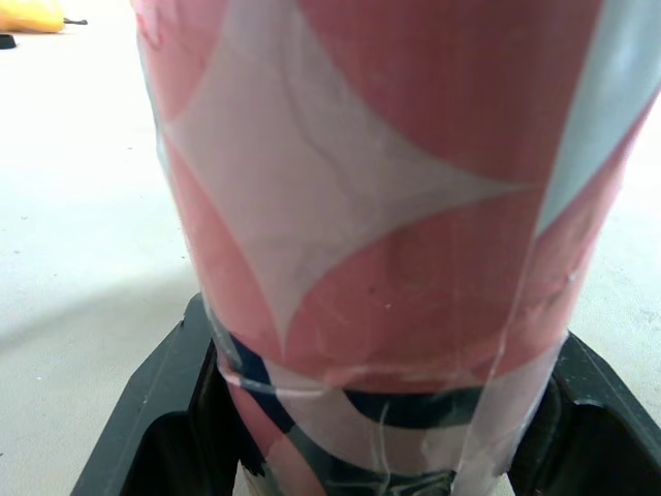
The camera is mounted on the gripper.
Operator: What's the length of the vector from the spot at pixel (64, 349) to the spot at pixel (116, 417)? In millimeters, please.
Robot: 71 millimetres
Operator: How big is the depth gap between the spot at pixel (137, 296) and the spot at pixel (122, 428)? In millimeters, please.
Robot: 76 millimetres
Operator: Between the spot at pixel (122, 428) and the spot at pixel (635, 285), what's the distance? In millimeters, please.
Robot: 169 millimetres
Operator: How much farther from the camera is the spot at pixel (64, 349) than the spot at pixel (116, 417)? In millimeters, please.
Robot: 56 millimetres
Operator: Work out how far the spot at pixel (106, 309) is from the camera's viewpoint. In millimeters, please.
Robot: 129 millimetres
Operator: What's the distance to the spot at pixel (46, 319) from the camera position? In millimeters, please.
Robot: 124 millimetres
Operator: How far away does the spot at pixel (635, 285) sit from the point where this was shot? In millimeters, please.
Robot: 148 millimetres
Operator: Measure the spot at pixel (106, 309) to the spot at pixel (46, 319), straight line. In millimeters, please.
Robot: 17 millimetres
